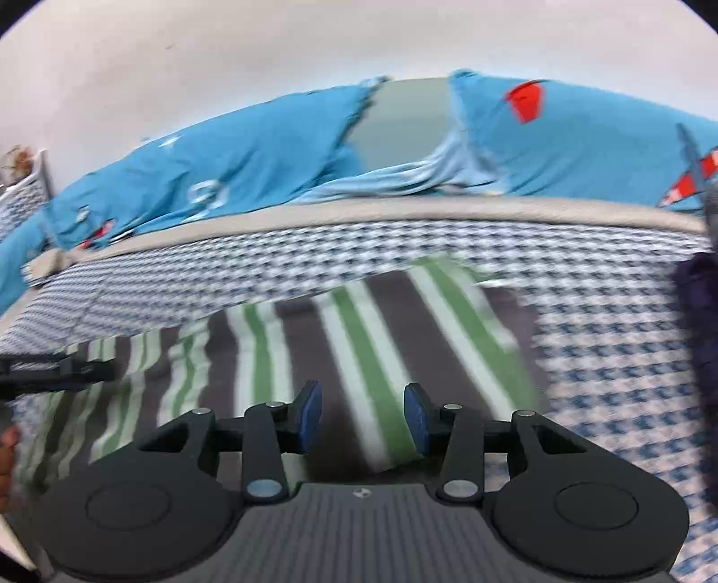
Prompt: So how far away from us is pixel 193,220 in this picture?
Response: 47.7cm

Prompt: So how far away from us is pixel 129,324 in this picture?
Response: 35.0cm

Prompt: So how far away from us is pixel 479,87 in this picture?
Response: 32.7cm

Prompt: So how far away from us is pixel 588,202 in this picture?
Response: 33.8cm

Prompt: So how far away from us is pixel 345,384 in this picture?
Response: 22.0cm

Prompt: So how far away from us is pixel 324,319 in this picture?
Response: 26.1cm

